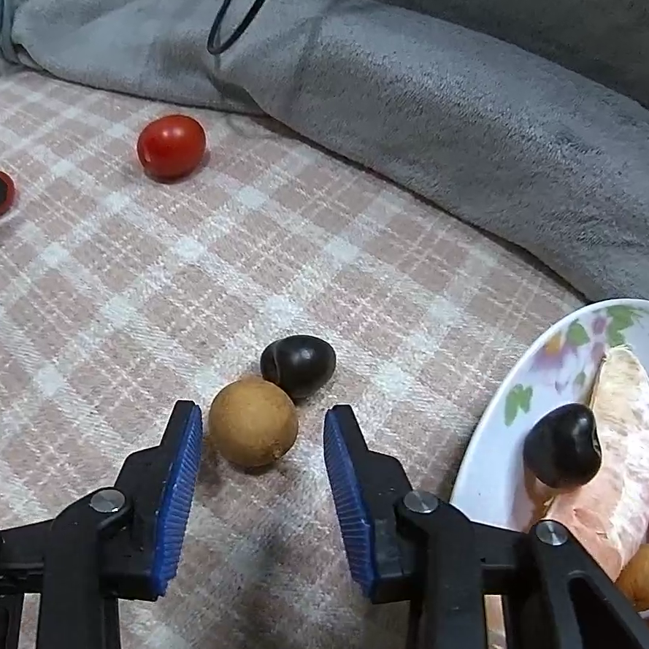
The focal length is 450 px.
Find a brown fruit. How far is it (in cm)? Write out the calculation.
Position in the image: (252, 413)
Opposite edges: (220, 391), (284, 454)
Size in pixels = sqrt((284 - 220)^2 + (454 - 391)^2) = 90 px
Physical size ≈ 2.7 cm
Distance from the camera = focal length * physical size / size in pixels = 450 * 2.7 / 90 = 13.5 cm
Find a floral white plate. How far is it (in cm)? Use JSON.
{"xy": [560, 377], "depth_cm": 12.1}
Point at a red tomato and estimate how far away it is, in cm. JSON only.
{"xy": [171, 146], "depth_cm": 19.6}
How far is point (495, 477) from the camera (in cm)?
10.7
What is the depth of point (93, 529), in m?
0.07
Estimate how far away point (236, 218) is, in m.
0.20
